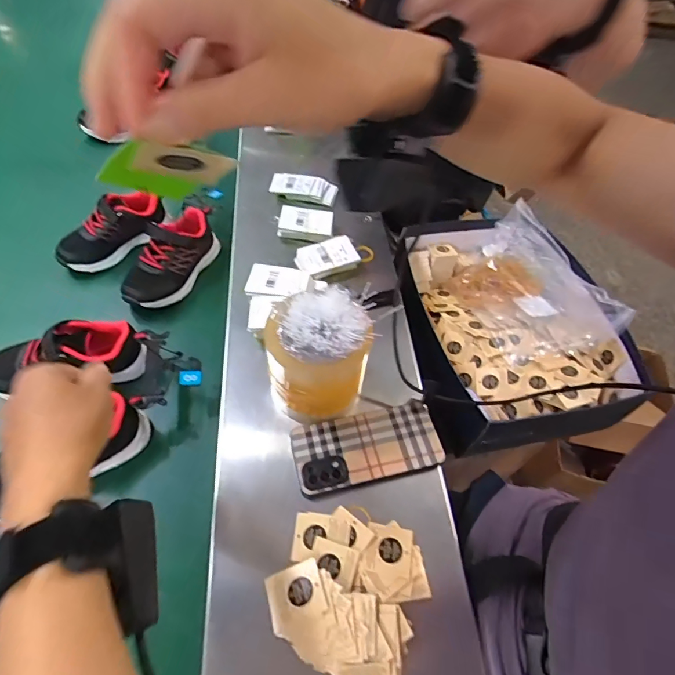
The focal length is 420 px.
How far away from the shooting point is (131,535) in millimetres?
242

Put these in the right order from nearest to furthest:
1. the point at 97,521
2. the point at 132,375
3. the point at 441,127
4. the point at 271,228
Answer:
1. the point at 97,521
2. the point at 441,127
3. the point at 132,375
4. the point at 271,228

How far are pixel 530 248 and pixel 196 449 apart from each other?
624 mm

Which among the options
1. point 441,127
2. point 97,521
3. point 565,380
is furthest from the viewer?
point 565,380

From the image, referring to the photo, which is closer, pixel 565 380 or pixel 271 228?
pixel 565 380

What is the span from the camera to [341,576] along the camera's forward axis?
1.278 ft

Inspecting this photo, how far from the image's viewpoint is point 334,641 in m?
0.35

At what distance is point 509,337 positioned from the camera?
2.128 feet

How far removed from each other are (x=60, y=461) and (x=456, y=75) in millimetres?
280

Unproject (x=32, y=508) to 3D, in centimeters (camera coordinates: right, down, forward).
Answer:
(-14.2, 7.9, 19.6)

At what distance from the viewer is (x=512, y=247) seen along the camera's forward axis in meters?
0.73

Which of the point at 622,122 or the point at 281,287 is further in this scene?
the point at 281,287

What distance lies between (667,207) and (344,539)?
14.81 inches

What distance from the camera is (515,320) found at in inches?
26.45

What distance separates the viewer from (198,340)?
55.4 cm

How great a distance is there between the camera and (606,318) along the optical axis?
25.36 inches

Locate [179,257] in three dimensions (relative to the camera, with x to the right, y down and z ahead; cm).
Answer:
(-21.8, -11.0, 58.0)

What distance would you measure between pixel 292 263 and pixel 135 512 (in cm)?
45.2

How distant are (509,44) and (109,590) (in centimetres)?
40.5

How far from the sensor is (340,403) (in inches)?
18.15

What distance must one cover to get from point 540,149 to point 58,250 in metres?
0.60

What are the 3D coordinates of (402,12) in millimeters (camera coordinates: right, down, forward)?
(46, -231, 299)

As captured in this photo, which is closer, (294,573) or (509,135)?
(509,135)
